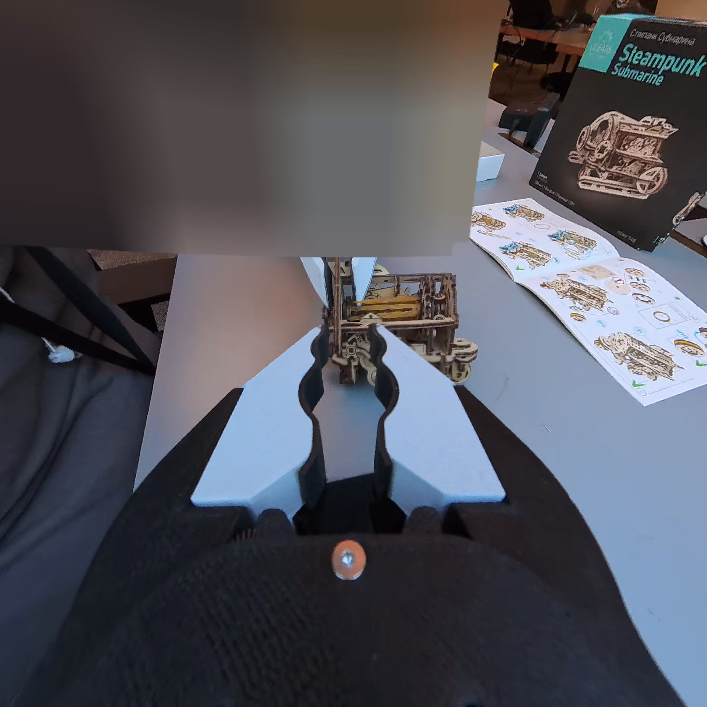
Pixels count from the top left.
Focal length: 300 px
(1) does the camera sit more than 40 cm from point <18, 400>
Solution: nope
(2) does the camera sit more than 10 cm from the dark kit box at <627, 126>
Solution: yep
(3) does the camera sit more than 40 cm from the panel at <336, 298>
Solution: nope
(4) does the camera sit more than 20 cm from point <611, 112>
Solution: yep
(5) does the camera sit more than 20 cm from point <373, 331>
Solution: nope
